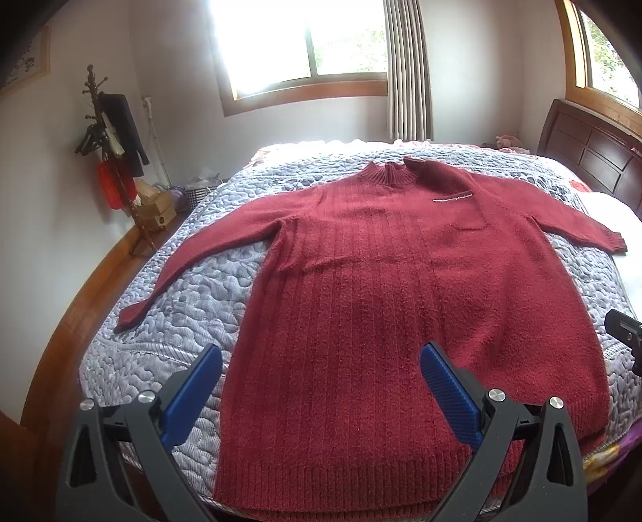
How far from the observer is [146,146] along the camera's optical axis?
1.759 metres

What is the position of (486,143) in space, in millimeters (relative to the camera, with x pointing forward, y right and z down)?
(1506, 1392, -1081)

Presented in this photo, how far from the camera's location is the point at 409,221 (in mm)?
370

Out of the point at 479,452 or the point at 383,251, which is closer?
the point at 479,452

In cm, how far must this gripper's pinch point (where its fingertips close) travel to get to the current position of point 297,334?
13.2

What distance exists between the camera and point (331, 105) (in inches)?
64.38

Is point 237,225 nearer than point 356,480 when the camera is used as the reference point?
No

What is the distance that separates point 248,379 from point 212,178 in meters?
2.280

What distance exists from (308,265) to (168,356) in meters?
0.211

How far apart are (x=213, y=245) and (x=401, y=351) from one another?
0.976ft

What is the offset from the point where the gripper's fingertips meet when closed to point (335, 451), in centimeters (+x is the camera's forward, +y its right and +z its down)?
(4.6, 1.3, 12.2)

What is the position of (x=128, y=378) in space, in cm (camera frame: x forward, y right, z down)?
(21.8, -24.1, 13.2)

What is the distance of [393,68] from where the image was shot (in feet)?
4.079

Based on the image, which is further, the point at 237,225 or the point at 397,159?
the point at 397,159

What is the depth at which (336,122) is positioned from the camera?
5.649 feet

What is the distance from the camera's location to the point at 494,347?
212mm

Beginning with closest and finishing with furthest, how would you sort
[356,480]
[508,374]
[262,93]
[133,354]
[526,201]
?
1. [356,480]
2. [508,374]
3. [133,354]
4. [526,201]
5. [262,93]

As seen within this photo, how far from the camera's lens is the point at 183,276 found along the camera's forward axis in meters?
0.323

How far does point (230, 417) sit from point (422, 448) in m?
0.178

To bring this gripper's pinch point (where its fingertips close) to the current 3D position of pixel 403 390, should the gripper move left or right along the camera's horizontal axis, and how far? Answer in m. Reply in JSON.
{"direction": "right", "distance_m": 0.079}

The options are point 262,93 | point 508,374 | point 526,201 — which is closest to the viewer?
point 508,374

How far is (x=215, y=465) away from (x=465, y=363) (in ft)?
0.877

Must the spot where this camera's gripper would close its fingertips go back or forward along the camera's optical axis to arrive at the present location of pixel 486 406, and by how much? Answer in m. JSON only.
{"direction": "back", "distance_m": 0.071}

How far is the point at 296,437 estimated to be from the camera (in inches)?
7.40

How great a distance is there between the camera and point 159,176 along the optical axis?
2058 millimetres

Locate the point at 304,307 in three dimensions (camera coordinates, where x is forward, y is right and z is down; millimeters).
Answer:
(277, -18, 39)

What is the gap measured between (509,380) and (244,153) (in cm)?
235.5
